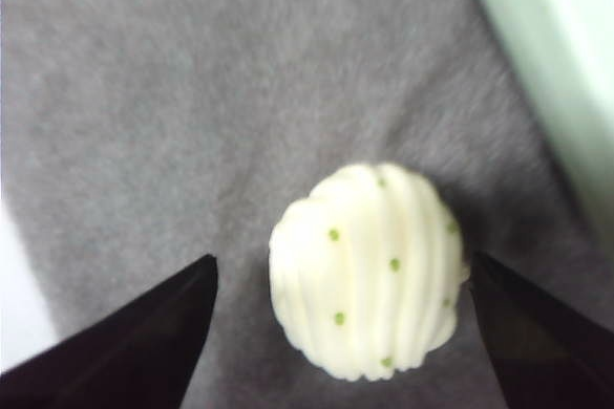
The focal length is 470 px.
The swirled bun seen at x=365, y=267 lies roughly 1 cm from the fingertips.
